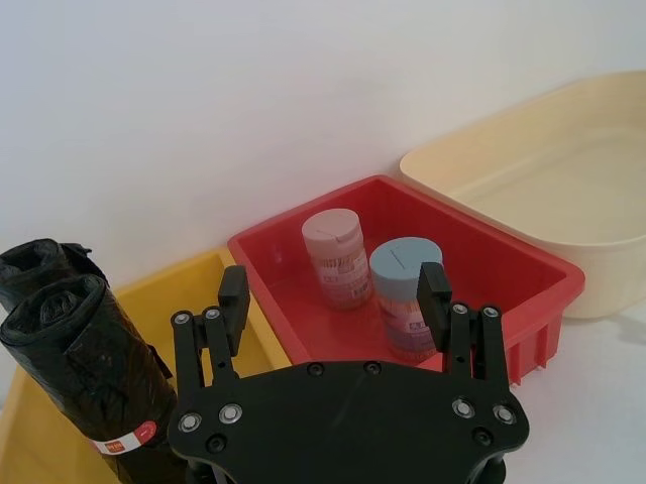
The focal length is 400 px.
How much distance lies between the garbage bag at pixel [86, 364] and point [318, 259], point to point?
20.8 centimeters
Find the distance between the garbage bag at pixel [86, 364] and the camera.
16.7 centimeters
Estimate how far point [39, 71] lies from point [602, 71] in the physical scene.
67.6 centimeters
